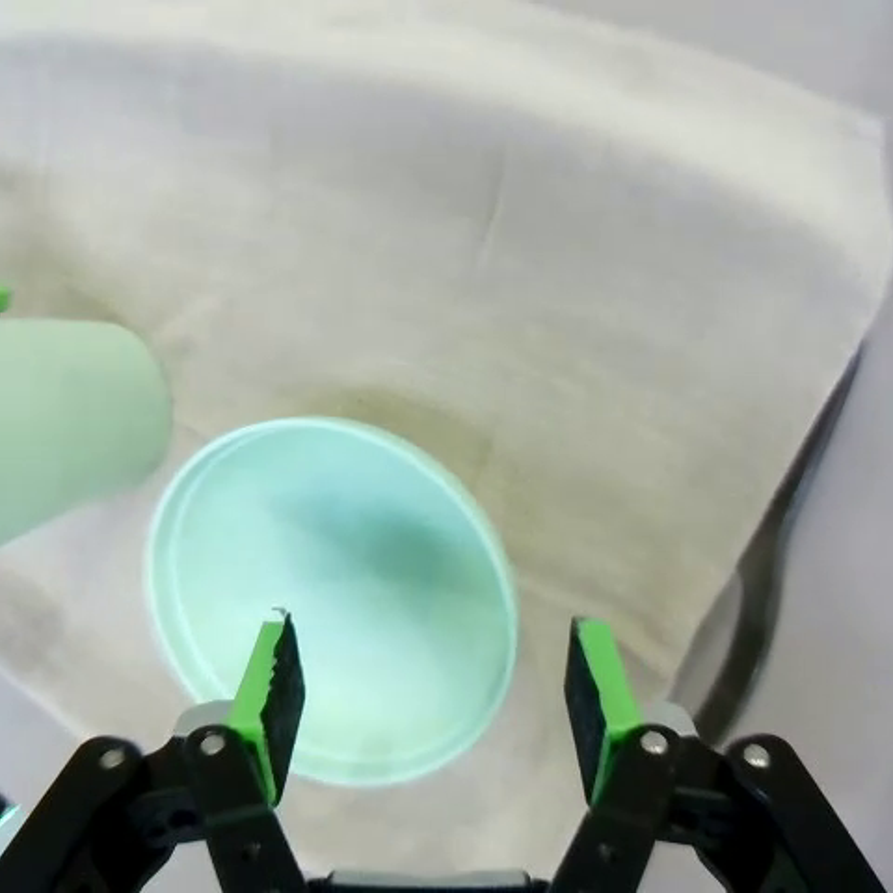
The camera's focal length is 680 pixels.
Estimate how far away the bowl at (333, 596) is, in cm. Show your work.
Actual span ≈ 11.6 cm
Edges: (173, 477), (495, 712)
Span in pixels = √((495 − 173)² + (712 − 477)²) = 399 px
Distance from the camera = focal length × actual span / span in pixels = 680 × 11.6 / 399 = 19.8 cm
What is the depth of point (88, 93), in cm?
22.8
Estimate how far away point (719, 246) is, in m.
0.17
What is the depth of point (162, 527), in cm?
19.7
